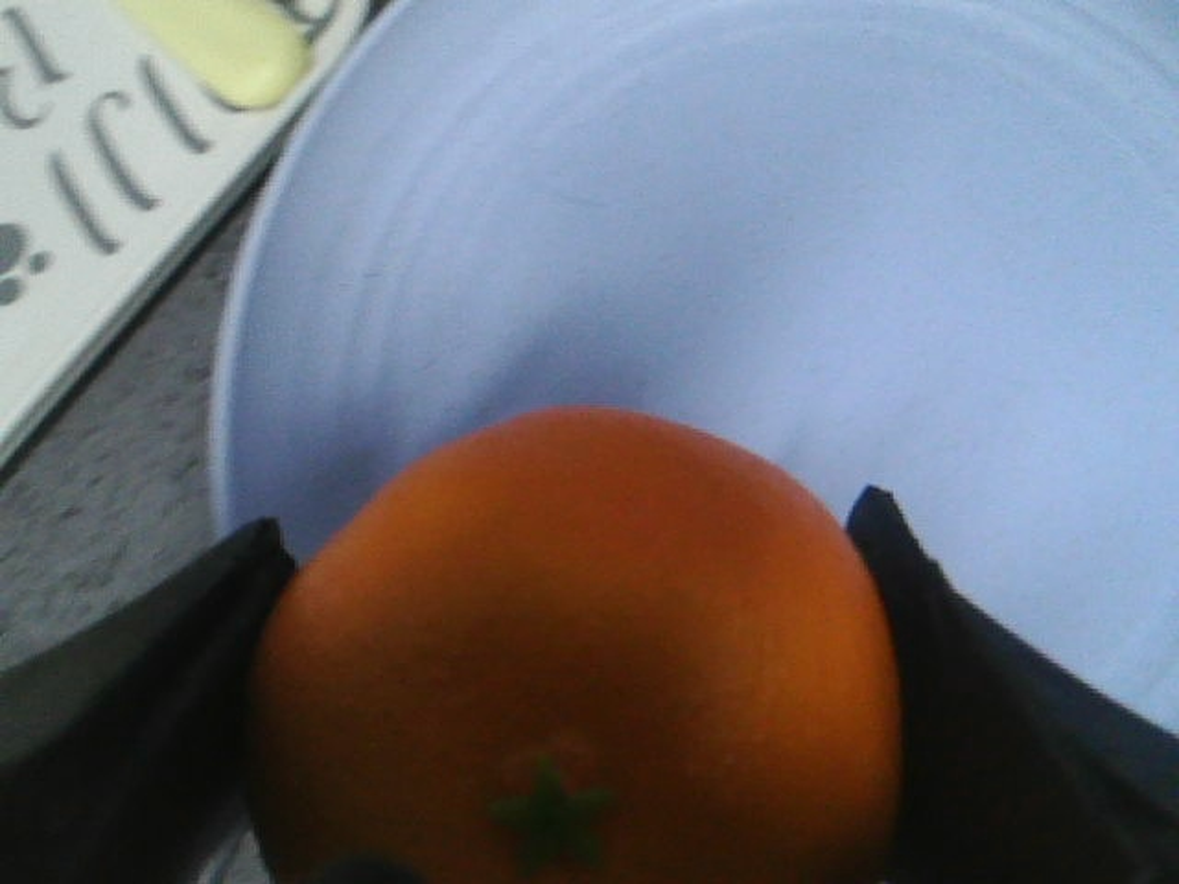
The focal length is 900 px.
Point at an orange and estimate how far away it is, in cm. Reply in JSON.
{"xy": [586, 652], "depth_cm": 8.0}
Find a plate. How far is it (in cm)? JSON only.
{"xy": [857, 238], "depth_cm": 18.9}
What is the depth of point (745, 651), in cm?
8.1
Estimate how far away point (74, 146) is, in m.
0.20
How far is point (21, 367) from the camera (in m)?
0.19
